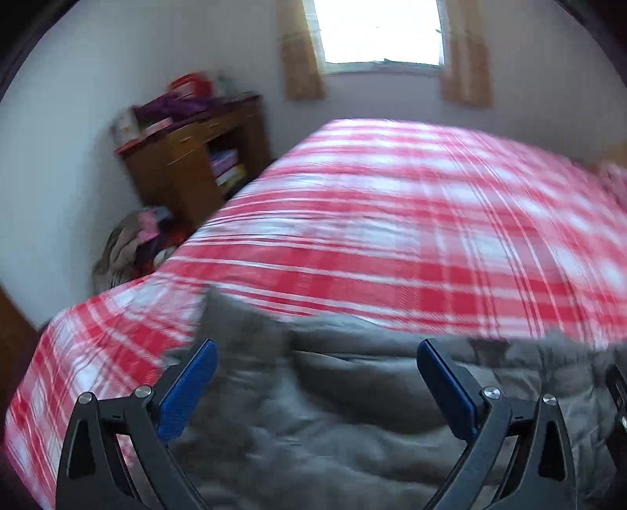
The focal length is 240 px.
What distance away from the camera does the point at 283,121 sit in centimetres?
185.4

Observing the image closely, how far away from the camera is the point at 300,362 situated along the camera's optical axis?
0.190 metres

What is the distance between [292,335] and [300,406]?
2.45 inches

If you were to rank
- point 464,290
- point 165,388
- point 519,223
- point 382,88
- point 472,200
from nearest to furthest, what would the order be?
point 165,388, point 464,290, point 519,223, point 472,200, point 382,88

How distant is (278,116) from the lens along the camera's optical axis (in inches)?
72.06

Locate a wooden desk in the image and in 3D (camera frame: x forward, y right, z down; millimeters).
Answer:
(188,157), at (1211, -782, -689)

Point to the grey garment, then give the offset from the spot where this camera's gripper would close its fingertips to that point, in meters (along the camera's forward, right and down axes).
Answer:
(314, 412), offset (0.037, -0.002, 0.078)

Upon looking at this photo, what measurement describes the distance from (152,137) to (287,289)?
4.581 ft

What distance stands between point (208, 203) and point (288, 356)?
154.9 centimetres

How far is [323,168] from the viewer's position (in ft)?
1.764

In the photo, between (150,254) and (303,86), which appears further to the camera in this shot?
(303,86)

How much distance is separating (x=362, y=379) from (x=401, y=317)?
0.295 ft

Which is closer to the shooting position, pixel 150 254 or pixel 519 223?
pixel 519 223

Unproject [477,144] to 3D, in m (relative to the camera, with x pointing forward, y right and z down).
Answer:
(0.653, 0.591, -0.460)

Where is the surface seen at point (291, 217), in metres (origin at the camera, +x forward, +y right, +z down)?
(0.383, -0.041, -0.085)

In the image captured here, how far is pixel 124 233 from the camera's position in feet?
3.688

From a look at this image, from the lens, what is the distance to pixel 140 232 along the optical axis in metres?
1.186

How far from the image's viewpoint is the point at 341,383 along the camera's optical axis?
0.559 feet

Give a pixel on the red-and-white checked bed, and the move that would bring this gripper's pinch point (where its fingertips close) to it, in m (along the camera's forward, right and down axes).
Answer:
(392,220), offset (0.217, 0.115, -0.110)

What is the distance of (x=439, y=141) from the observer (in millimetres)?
677
